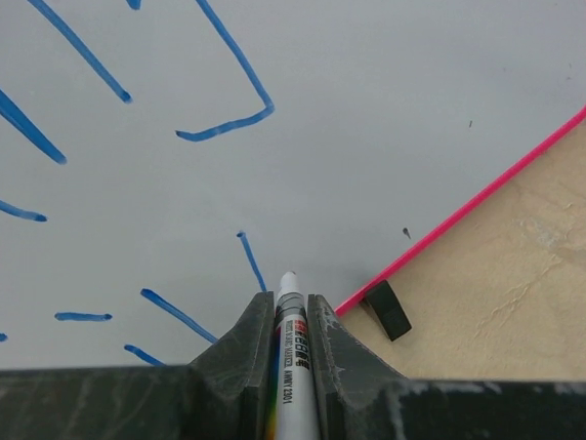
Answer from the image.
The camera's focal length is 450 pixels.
1. Which sits in front relative to the camera, pixel x=21, y=251 or the black clip @ x=389, y=309? Tell me briefly.
Should be pixel x=21, y=251.
2. What's the extra depth of the board @ x=369, y=101 beyond pixel x=246, y=45? Tell me briefly.
2.5 centimeters farther.
3. Pixel x=323, y=131 from the black clip @ x=389, y=309, distance? Tell me briefly.
Best guess: 9.3 centimeters.
4. Which is closer to where the photo was taken from, the white marker @ x=287, y=367 or pixel x=562, y=266? Answer in a sentence.
It's the white marker @ x=287, y=367.
5. How far is pixel x=236, y=203 from where the picture was taken? Tell me briefly.
Roughly 18.5 centimeters from the viewpoint.
6. What's the depth of pixel x=323, y=131 in this frame? Tell me briefly.
Approximately 18.8 centimeters.
7. Let me know whether pixel x=359, y=134 is farther from the camera than 30 centimeters.
No.
8. So how far away from us is pixel x=298, y=43 in this picture? Tell me briefly.
17.2 centimeters from the camera.
